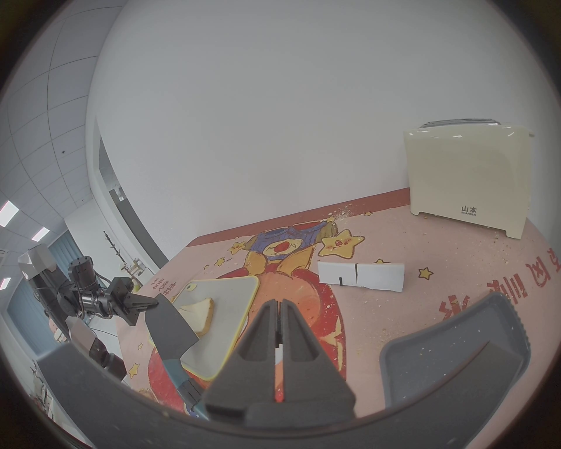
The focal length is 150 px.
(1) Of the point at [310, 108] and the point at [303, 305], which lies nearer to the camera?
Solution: the point at [303, 305]
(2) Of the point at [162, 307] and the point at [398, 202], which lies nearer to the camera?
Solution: the point at [162, 307]
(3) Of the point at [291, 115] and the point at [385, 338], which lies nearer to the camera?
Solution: the point at [385, 338]
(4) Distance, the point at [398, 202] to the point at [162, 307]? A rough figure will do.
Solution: about 533 millimetres
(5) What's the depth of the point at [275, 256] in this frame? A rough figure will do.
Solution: about 329 millimetres
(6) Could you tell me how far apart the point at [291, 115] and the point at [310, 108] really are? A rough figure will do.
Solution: about 52 millimetres
